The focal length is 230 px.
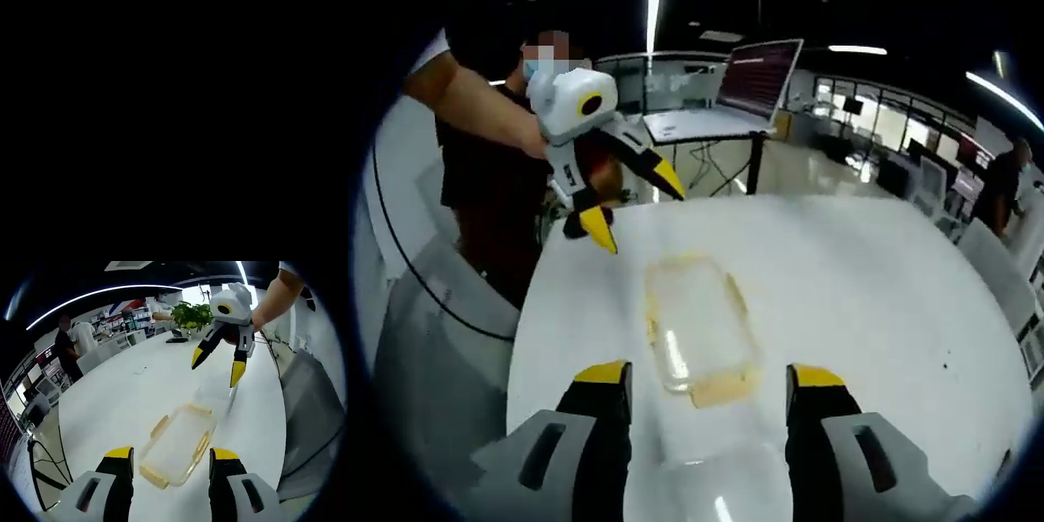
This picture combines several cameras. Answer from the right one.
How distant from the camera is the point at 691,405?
188mm

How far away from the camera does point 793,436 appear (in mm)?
64

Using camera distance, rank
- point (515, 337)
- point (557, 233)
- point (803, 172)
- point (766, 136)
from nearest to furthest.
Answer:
point (515, 337) → point (557, 233) → point (766, 136) → point (803, 172)

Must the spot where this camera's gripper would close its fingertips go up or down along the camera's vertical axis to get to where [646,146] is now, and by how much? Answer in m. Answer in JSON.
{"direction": "up", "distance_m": 0.185}

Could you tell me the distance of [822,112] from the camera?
12.045 feet

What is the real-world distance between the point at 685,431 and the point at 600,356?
0.394 ft

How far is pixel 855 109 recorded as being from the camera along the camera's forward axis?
3.00 metres

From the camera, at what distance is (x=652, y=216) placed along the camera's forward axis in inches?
16.65

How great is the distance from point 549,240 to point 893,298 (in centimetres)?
62.2

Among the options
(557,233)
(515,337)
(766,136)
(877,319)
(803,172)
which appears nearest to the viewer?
(515,337)

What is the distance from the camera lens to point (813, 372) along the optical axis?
86 millimetres

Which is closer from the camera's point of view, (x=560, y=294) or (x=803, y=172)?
(x=560, y=294)

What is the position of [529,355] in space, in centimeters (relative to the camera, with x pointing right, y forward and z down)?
(-21.4, 20.2, 10.9)

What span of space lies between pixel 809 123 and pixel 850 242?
15.832 ft

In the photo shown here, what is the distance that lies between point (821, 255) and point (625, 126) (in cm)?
34.9

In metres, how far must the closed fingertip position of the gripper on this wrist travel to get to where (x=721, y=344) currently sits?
0.12

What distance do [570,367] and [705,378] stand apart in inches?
5.80

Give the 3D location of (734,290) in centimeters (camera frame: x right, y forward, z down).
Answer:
(3.3, 26.0, 2.9)

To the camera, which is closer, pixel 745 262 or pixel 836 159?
pixel 745 262

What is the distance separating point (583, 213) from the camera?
0.18 metres

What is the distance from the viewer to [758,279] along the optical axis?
31.0 cm

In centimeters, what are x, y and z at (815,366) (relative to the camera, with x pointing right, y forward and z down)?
(12.2, 21.7, 11.1)

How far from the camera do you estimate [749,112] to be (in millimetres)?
473

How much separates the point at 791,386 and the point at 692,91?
529.3cm

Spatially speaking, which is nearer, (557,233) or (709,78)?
(557,233)

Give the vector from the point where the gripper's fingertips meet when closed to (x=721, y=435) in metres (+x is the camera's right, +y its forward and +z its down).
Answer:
(0.003, 0.039, 0.097)

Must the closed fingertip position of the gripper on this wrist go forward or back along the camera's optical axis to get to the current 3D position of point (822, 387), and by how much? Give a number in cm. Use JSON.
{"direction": "back", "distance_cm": 5.4}
